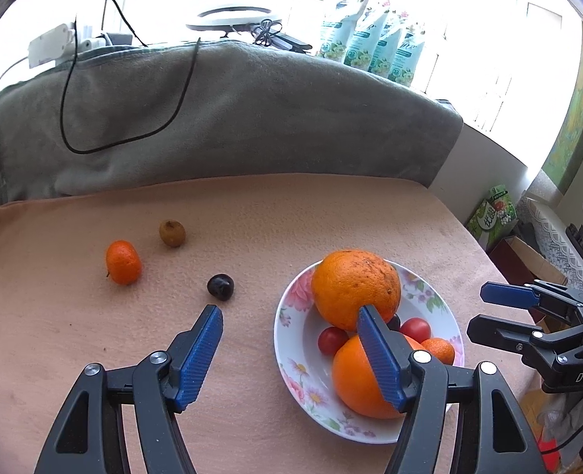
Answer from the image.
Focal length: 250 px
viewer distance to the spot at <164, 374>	6.6 centimetres
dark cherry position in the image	<220, 286>
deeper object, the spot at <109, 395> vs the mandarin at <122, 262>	the mandarin at <122, 262>
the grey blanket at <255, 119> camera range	26.6 centimetres
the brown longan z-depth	22.8 centimetres
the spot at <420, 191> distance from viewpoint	44.8 centimetres
